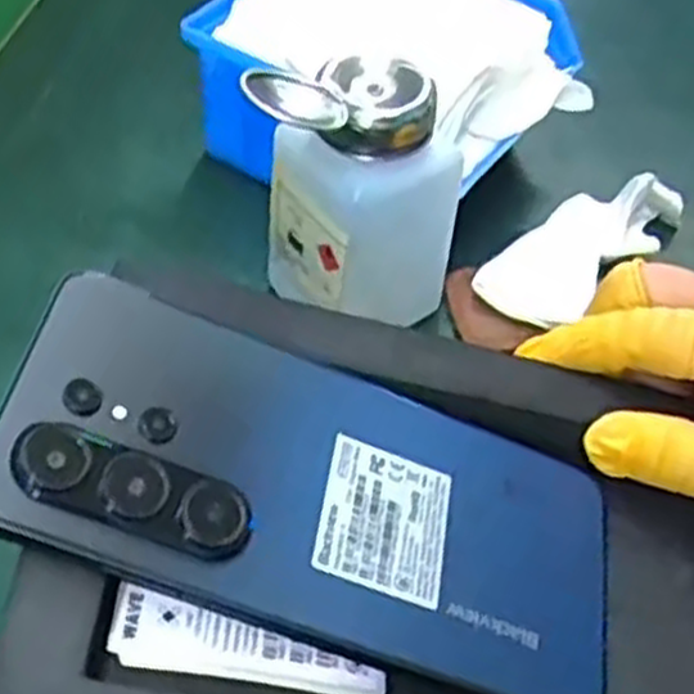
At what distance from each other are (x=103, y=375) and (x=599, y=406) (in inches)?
5.86

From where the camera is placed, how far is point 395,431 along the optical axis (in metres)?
0.29

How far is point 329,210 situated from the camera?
0.33 m

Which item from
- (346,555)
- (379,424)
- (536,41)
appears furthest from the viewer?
(536,41)

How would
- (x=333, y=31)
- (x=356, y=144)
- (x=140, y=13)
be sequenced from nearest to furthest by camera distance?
(x=356, y=144), (x=333, y=31), (x=140, y=13)

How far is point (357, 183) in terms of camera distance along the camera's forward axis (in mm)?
324

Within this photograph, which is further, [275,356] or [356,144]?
[356,144]

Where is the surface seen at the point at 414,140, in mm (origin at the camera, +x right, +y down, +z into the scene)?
(22, -67, 328)

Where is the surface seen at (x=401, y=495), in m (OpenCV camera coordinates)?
(0.015, 0.040, 0.276)

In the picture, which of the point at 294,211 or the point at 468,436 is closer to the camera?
the point at 468,436

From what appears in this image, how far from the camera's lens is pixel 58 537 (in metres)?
0.23

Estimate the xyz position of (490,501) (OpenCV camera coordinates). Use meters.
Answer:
(0.041, 0.044, 0.290)

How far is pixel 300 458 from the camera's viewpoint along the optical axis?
0.885 feet

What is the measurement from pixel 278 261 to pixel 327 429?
11.6 centimetres

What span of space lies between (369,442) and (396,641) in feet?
0.18

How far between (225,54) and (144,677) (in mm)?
252

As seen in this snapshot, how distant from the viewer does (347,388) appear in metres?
0.29

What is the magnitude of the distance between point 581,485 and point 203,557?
4.76 inches

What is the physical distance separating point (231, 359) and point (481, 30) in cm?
26.1

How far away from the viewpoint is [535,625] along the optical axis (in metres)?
0.27

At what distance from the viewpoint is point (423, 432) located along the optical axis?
0.959ft

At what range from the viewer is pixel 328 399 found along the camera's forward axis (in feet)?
0.93

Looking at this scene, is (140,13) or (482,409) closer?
(482,409)
